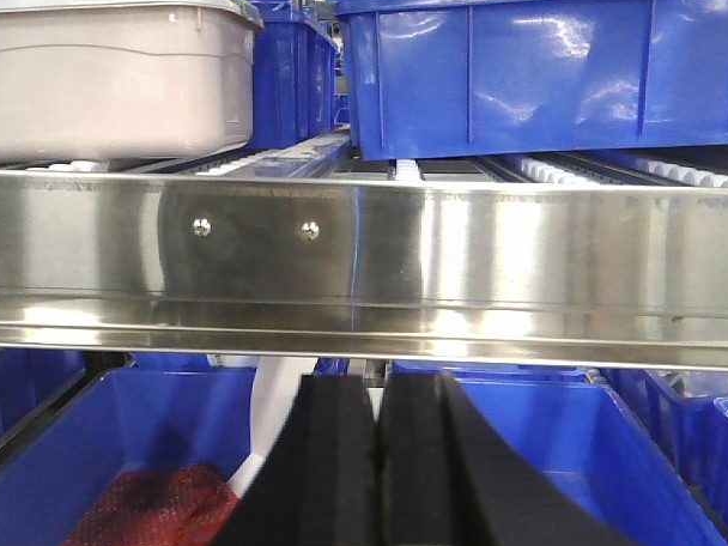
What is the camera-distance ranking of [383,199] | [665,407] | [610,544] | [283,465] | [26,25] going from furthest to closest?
[665,407] → [26,25] → [383,199] → [283,465] → [610,544]

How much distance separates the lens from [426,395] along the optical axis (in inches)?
4.18

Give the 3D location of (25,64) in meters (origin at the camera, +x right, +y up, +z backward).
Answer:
(-0.309, 0.192, -0.545)

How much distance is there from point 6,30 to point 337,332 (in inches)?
17.35

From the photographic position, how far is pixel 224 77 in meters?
0.583

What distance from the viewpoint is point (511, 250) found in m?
0.306

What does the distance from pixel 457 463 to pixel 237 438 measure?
3.036 ft

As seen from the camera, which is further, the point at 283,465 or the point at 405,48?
the point at 405,48

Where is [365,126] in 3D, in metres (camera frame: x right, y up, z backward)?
(0.002, 0.162, -0.652)

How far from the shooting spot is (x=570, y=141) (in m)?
0.644

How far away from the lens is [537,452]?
89.6 centimetres

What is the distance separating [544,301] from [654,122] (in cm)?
41.1

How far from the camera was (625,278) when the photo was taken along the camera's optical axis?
1.006 feet

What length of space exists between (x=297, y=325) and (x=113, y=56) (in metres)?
0.358

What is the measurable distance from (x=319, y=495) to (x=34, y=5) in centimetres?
57.8

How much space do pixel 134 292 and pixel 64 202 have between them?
0.058 m

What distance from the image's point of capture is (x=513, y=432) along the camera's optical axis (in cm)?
89.2

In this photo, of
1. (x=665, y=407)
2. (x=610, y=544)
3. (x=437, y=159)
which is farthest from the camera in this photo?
(x=665, y=407)

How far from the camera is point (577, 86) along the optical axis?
61.9 centimetres

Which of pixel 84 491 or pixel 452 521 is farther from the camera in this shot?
pixel 84 491

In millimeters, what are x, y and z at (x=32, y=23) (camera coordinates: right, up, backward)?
(-293, 222, -526)

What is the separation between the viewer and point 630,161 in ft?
2.246

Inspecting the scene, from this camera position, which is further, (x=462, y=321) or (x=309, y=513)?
(x=462, y=321)
